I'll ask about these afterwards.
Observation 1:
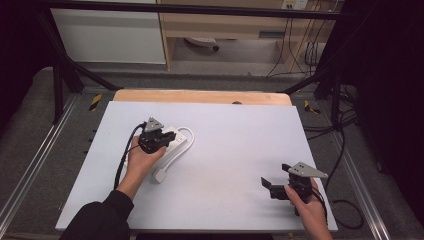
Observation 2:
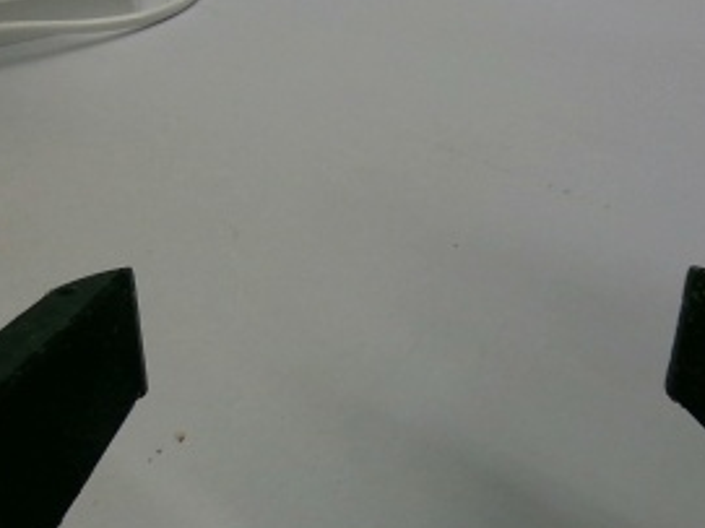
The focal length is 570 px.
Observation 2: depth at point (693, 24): 0.264 meters.
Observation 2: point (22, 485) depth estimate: 0.064 meters.
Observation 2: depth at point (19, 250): 0.208 meters.
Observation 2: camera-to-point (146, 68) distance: 0.290 meters.
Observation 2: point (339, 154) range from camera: 0.226 meters.
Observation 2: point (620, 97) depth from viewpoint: 0.231 meters.
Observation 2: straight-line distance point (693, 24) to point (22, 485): 0.315 meters.
